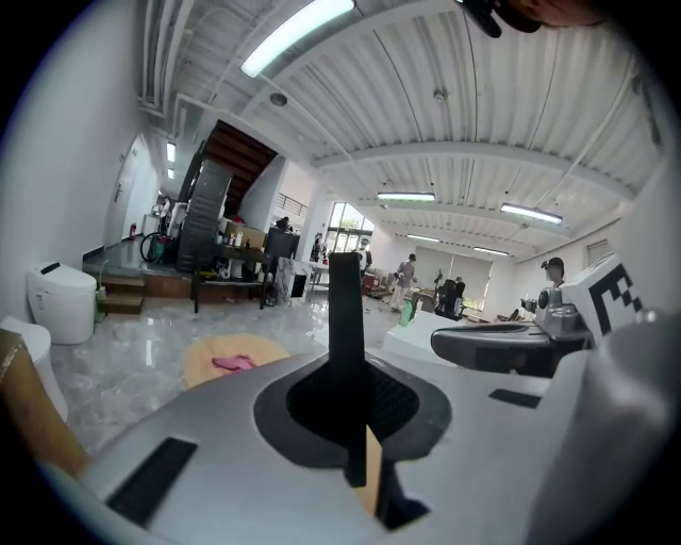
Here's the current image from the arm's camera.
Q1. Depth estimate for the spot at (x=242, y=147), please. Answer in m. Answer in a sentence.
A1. The depth is 2.15 m.

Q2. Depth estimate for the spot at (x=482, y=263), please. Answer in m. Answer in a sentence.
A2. The depth is 4.23 m.

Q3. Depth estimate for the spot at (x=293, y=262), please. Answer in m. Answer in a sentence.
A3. The depth is 2.55 m.

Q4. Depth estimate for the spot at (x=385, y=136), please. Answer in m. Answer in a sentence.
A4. The depth is 1.83 m.

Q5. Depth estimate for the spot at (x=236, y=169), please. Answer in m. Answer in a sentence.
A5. The depth is 2.51 m.

